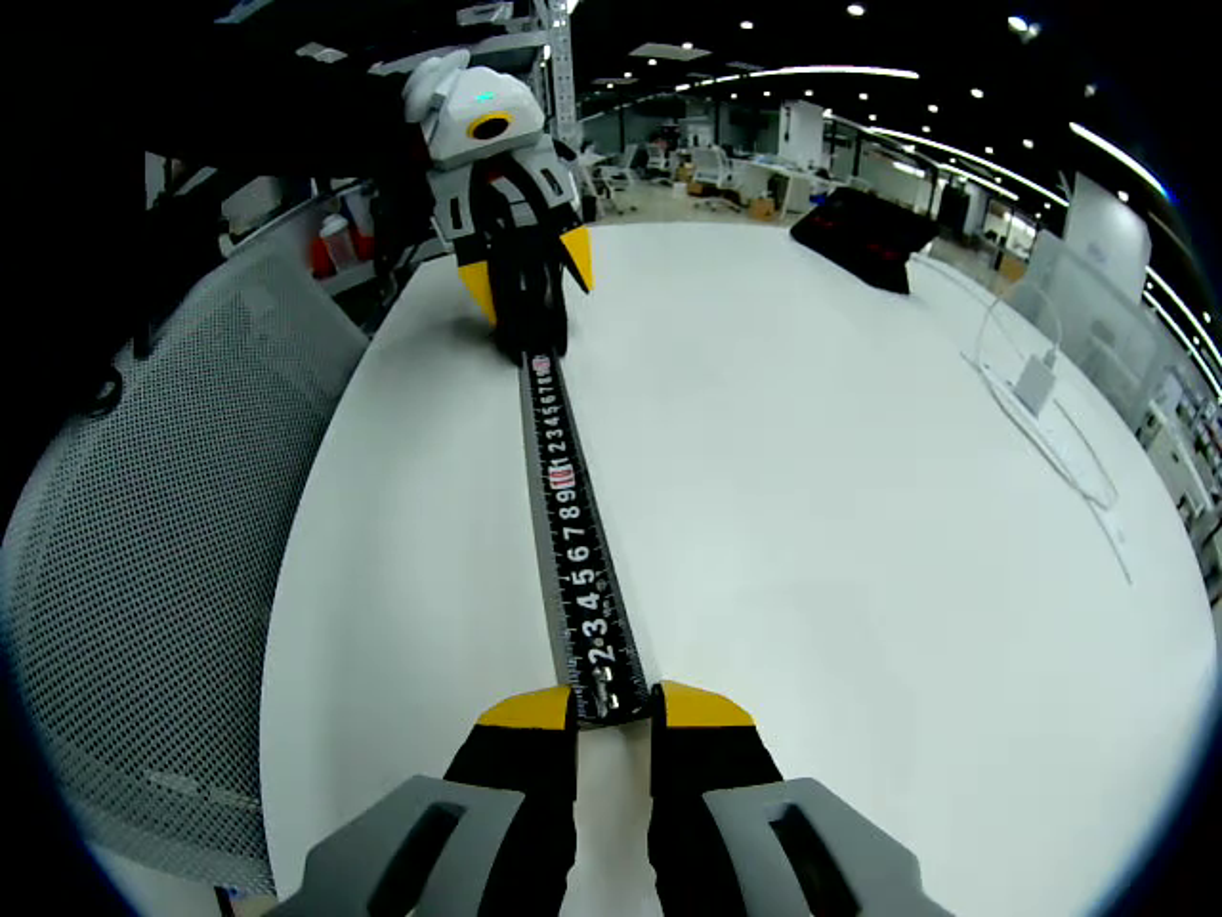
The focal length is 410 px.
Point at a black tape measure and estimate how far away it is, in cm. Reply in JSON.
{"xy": [592, 635], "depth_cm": 12.8}
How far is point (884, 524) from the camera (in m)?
0.17
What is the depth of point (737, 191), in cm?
313.8
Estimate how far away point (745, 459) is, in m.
0.20
